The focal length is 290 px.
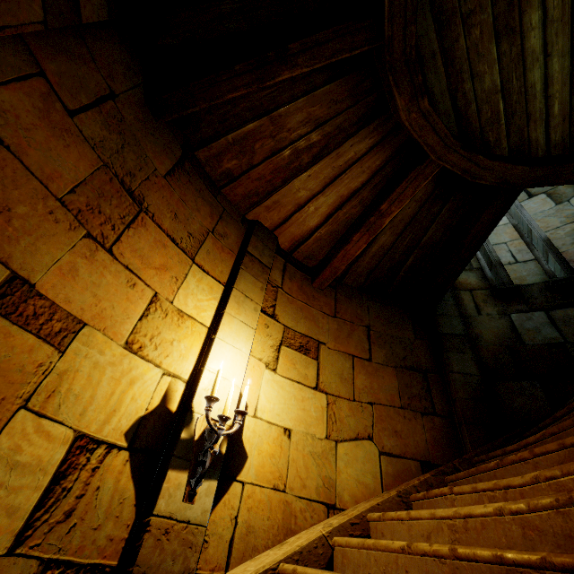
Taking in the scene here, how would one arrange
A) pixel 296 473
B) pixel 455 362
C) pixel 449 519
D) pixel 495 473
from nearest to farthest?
1. pixel 449 519
2. pixel 495 473
3. pixel 296 473
4. pixel 455 362

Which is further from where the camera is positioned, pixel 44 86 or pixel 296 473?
pixel 296 473

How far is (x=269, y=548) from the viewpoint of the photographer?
256cm

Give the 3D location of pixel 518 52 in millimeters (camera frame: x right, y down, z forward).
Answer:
(2097, -2121, 2596)

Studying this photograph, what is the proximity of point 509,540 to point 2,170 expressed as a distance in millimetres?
3771

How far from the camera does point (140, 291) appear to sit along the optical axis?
268 cm

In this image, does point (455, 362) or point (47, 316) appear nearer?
point (47, 316)

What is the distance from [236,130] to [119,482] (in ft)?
12.4

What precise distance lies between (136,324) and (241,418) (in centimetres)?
127

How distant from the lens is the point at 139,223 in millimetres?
2852

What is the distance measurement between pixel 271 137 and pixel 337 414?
3.65 m

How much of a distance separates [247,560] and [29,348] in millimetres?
2302

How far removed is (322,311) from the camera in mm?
4680

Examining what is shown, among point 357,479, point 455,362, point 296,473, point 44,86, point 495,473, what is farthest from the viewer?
point 455,362

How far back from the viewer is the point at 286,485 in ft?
9.61

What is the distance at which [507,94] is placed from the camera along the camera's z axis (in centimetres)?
282

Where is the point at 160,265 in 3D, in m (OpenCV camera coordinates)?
(-1.31, -0.23, 2.96)

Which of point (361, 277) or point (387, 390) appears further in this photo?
point (361, 277)

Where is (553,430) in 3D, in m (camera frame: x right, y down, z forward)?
(2.19, 1.18, 2.36)

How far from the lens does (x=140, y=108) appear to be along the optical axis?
3100mm

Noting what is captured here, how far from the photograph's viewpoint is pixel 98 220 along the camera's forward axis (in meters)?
2.46

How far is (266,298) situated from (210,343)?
49.9 inches

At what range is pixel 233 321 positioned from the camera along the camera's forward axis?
131 inches
